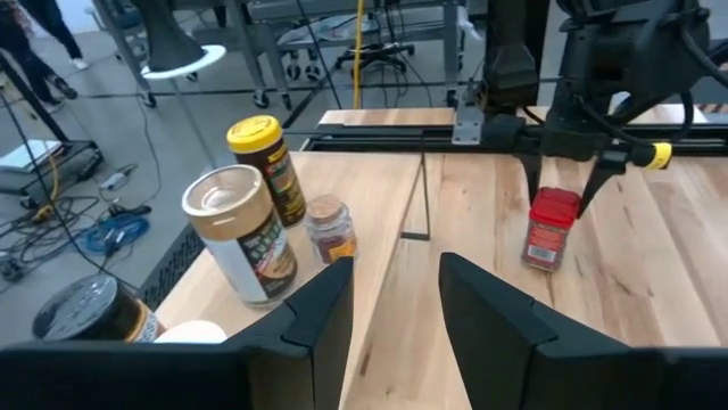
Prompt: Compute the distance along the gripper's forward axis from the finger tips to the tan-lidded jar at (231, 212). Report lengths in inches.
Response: about 5.1 in

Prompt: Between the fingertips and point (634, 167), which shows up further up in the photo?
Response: point (634, 167)

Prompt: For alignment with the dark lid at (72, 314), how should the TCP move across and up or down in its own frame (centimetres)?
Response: left by 16.5 cm, down by 6.2 cm

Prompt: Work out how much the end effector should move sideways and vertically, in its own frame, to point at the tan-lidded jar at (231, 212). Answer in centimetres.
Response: left by 10.0 cm, down by 3.0 cm

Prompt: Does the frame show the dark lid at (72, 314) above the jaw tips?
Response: no

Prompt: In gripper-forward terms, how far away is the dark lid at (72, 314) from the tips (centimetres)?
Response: about 6.3 cm

